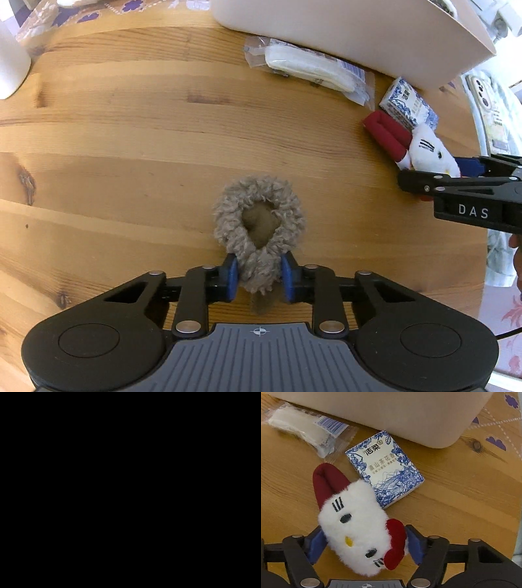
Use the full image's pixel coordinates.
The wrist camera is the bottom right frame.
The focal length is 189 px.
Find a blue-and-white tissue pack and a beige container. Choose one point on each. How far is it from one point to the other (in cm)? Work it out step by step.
Blue-and-white tissue pack: at (385, 467), depth ≈ 16.7 cm
Beige container: at (367, 392), depth ≈ 13.6 cm
Gap in the image plane ≈ 5.9 cm
Depth gap = 16.7 − 13.6 = 3.1 cm
Total distance = √(gap in the image plane² + depth gap²) = √(5.9² + 3.1²) = 6.7 cm
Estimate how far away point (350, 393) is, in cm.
14.7
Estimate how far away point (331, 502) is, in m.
0.124
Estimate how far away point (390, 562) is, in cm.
11.3
